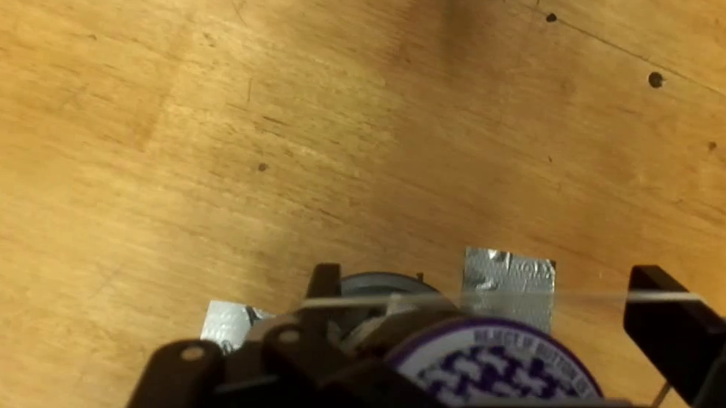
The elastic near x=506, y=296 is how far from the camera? Roughly 26.4 centimeters.
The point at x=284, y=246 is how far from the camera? Roughly 25.1 centimeters.
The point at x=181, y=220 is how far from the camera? Roughly 24.6 centimeters.
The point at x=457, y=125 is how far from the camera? Roughly 27.6 centimeters.
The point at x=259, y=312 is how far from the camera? Roughly 24.4 centimeters.
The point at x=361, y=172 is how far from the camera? Roughly 26.3 centimeters.
